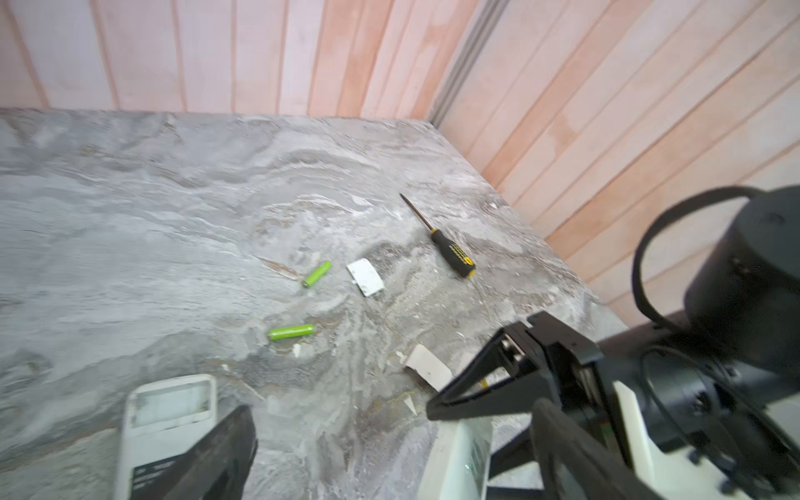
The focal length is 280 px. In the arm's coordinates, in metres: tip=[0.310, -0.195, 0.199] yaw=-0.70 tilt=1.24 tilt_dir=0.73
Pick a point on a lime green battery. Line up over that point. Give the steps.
Lime green battery: at (291, 331)
Going straight down, the gripper lands at: (294, 488)
Gap right in the picture ≈ -0.031 m
Gap up in the picture ≈ 0.115 m
Picture right, in the arm's axes = (cos(yaw), sin(yaw)) = (cos(-0.70), sin(-0.70)) = (0.765, -0.644)
Picture up, in the arm's axes = (-sin(yaw), cos(yaw)) = (0.644, 0.765)
Move = gap right × picture right + gap up × picture up = -0.031 × (0.765, -0.644) + 0.115 × (0.644, 0.765) = (0.050, 0.108) m
Target = tip + move = (0.310, -0.195) + (0.050, 0.108) = (0.360, -0.087) m
Distance to move = √(0.050² + 0.108²) = 0.119 m
Lined up before the move (within 0.02 m)? 0.119 ≥ 0.02, so no
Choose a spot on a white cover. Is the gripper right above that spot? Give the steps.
White cover: at (366, 277)
Going straight down, the gripper lands at: (294, 488)
Gap right in the picture ≈ 0.045 m
Gap up in the picture ≈ 0.206 m
Picture right, in the arm's axes = (cos(yaw), sin(yaw)) = (cos(-0.70), sin(-0.70)) = (0.765, -0.644)
Picture up, in the arm's axes = (-sin(yaw), cos(yaw)) = (0.644, 0.765)
Move = gap right × picture right + gap up × picture up = 0.045 × (0.765, -0.644) + 0.206 × (0.644, 0.765) = (0.167, 0.129) m
Target = tip + move = (0.310, -0.195) + (0.167, 0.129) = (0.477, -0.066) m
Distance to move = √(0.167² + 0.129²) = 0.211 m
Lined up (within 0.02 m)? 0.211 ≥ 0.02, so no
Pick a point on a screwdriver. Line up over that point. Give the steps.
Screwdriver: at (452, 251)
Going straight down, the gripper lands at: (294, 488)
Gap right in the picture ≈ 0.181 m
Gap up in the picture ≈ 0.288 m
Picture right, in the arm's axes = (cos(yaw), sin(yaw)) = (cos(-0.70), sin(-0.70)) = (0.765, -0.644)
Picture up, in the arm's axes = (-sin(yaw), cos(yaw)) = (0.644, 0.765)
Move = gap right × picture right + gap up × picture up = 0.181 × (0.765, -0.644) + 0.288 × (0.644, 0.765) = (0.324, 0.104) m
Target = tip + move = (0.310, -0.195) + (0.324, 0.104) = (0.634, -0.091) m
Distance to move = √(0.324² + 0.104²) = 0.340 m
Lined up before the move (within 0.02 m)? 0.340 ≥ 0.02, so no
